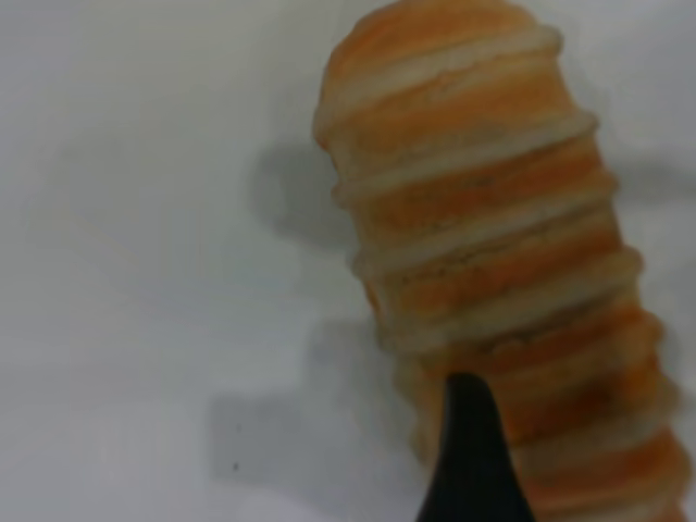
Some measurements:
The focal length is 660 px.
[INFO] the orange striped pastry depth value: 14.3 cm
